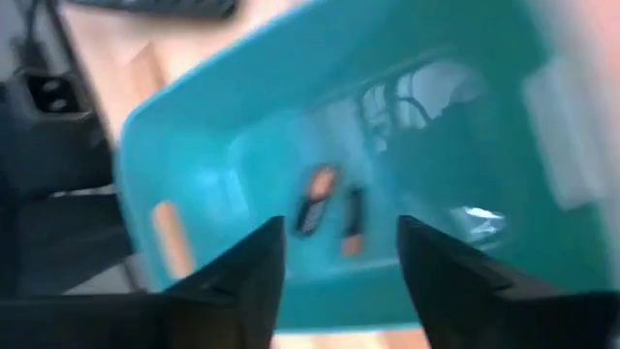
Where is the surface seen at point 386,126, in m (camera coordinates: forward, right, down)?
(0.187, 0.042, -0.029)

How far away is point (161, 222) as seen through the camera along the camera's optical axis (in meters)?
0.197

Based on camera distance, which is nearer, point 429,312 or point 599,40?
point 429,312

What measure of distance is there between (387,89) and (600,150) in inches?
4.25

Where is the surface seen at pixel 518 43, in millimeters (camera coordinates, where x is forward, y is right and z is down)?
(154, 100, -66)

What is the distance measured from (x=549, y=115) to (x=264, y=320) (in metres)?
0.167

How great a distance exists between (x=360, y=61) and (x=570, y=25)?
0.327 feet

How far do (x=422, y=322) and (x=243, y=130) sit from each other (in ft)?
0.576

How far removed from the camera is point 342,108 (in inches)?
7.74

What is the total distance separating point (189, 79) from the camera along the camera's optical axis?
0.147 meters

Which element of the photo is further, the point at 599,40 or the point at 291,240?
the point at 291,240

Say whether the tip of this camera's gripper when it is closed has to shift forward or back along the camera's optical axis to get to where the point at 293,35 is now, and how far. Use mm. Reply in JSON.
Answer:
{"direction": "forward", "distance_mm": 22}

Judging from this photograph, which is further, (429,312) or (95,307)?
(429,312)

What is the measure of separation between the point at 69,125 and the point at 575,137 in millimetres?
377

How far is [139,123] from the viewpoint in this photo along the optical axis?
175 millimetres

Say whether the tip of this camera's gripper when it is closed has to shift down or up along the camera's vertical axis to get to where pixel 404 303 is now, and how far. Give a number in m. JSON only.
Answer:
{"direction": "down", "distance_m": 0.049}

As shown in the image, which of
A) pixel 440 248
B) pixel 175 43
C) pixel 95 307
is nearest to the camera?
pixel 95 307

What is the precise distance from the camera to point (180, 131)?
0.199 metres

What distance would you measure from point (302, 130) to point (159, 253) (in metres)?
0.119

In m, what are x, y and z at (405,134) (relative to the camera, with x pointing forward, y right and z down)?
(0.183, 0.052, -0.024)

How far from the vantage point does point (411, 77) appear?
17.7 centimetres

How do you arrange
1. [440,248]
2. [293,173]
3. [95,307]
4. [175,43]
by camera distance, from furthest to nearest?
[175,43], [293,173], [440,248], [95,307]

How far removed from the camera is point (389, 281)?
0.188 meters

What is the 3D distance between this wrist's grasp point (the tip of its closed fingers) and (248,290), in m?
0.052

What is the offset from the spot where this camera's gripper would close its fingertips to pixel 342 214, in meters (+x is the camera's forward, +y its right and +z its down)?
(0.097, 0.007, 0.007)

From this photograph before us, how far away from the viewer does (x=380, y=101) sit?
0.612 ft

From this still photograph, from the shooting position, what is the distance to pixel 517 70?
0.520ft
